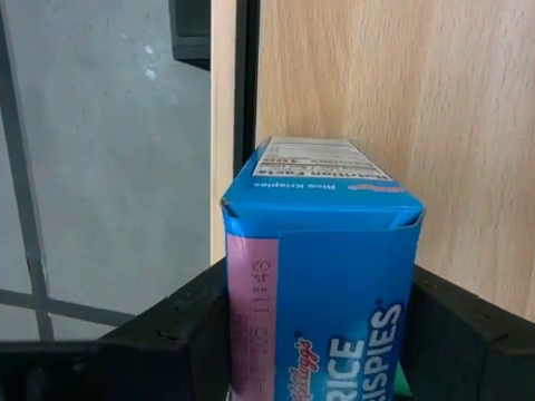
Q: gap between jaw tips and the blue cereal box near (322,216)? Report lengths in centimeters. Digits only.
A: 4.4
